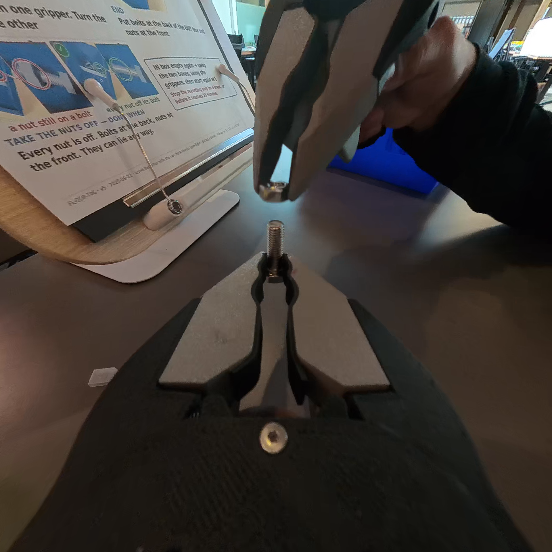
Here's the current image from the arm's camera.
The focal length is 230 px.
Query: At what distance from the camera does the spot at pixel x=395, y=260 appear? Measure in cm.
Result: ~27.3 centimetres
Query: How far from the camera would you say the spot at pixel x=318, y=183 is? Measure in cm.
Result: ~42.2 centimetres
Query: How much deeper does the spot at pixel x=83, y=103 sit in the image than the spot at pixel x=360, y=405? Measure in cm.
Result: ~9.4 centimetres
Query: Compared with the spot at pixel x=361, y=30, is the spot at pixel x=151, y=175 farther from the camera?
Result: Yes
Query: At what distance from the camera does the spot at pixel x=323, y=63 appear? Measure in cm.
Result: ~13.9 centimetres
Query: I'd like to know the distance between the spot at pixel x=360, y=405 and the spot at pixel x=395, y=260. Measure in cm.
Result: ~25.0 centimetres
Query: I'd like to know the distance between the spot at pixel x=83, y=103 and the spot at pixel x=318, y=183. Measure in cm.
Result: ~34.2 centimetres
